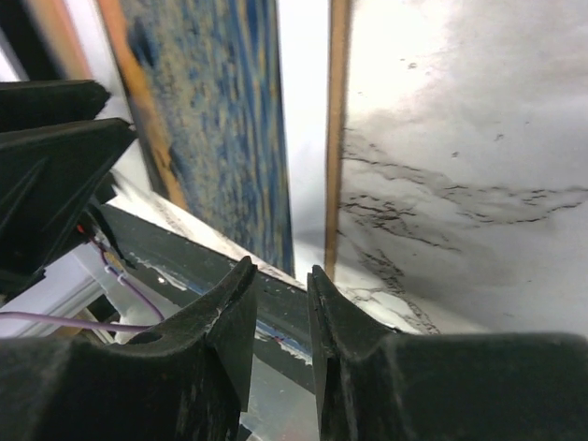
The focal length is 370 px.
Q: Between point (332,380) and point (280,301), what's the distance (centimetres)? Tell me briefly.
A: About 14.8cm.
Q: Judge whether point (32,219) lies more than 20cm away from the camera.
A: No
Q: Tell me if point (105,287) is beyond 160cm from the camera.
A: No
